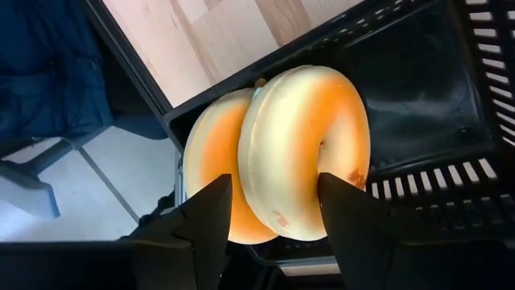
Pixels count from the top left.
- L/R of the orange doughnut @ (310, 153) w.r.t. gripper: right
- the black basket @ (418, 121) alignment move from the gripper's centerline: right: 83 mm, up: 16 mm
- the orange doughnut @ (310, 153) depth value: 108 mm
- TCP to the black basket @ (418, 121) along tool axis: 49 mm
